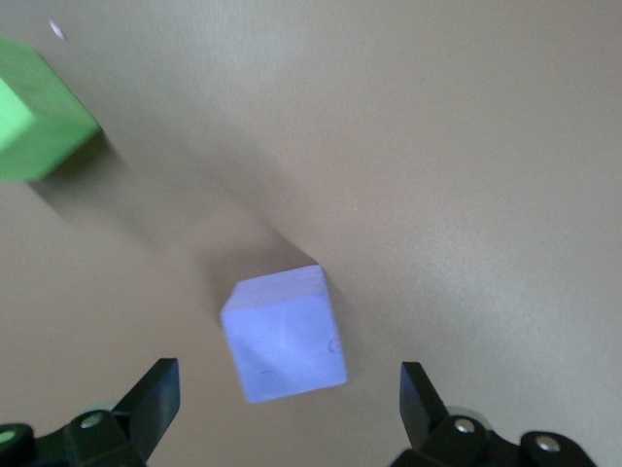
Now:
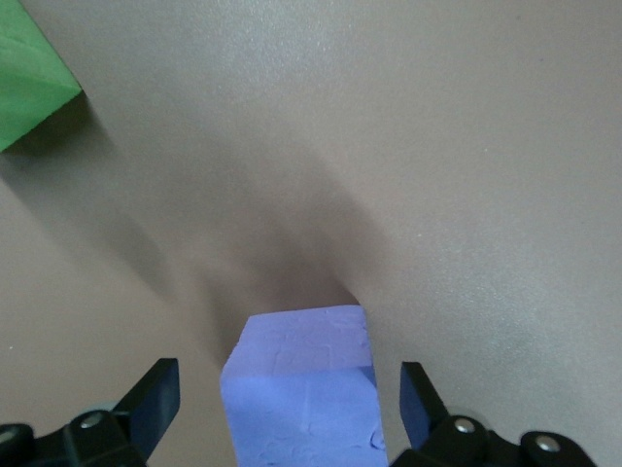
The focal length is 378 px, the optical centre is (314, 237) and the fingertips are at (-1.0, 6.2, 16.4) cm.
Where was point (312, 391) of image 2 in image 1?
[286, 315]
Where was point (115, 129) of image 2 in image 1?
[127, 154]
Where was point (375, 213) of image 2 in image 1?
[321, 196]
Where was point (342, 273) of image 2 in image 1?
[303, 243]
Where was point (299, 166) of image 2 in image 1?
[263, 166]
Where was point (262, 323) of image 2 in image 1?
[248, 284]
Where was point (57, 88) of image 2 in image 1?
[82, 127]
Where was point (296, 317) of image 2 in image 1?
[273, 277]
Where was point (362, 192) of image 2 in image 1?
[310, 181]
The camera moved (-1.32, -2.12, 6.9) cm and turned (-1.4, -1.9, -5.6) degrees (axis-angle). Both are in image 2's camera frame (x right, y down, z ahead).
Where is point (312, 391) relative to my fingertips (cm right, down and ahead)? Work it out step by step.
Match in image 1: (286, 315)
Lens distortion: small
Corrected for the turn = (286, 315) rotated by (1.4, 1.9, 5.6) degrees = (292, 303)
Disparity in y = 303 - 391 = -88 px
Pixels from centre = 303 - 237 = 66 px
Depth = (focal length * move down - pixels from centre * move ahead) / disparity = (378 * (-2.12) - 66 * 6.9) / (-88) = (-801.36 - 455.4) / (-88) = -1256.76 / (-88) = 14.3 cm
Right of the camera = (x - centre x) * depth / focal length = (312 - 314) * 14.3 / 378 = -0.1 cm
Down from the camera = (y - centre y) * depth / focal length = (391 - 237) * 14.3 / 378 = 5.8 cm
From the fingertips = (right, down, depth) - fingertips = (-0.1, 5.8, 14.3) - (-1.0, 6.2, 16.4) = (0.9, -0.4, -2.1) cm
Would the fingertips close on that exact spot? yes
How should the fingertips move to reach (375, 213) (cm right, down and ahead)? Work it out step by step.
Match in image 1: (321, 196)
Lens distortion: small
Corrected for the turn = (321, 196) rotated by (1.4, 1.9, 5.6) degrees = (338, 188)
Disparity in x = 338 - 375 = -37 px
Pixels from centre = 338 - 314 = 24 px
Depth = (focal length * move right - pixels from centre * move ahead) / disparity = (378 * (-1.32) - 24 * 6.9) / (-37) = (-498.96 - 165.6) / (-37) = -664.56 / (-37) = 18.0 cm
Right of the camera = (x - centre x) * depth / focal length = (375 - 314) * 18.0 / 378 = 2.9 cm
Down from the camera = (y - centre y) * depth / focal length = (213 - 237) * 18.0 / 378 = -1.1 cm
From the fingertips = (right, down, depth) - fingertips = (2.9, -1.1, 18.0) - (-1.0, 6.2, 16.4) = (3.9, -7.3, 1.6) cm
Would the fingertips close on that exact spot? no
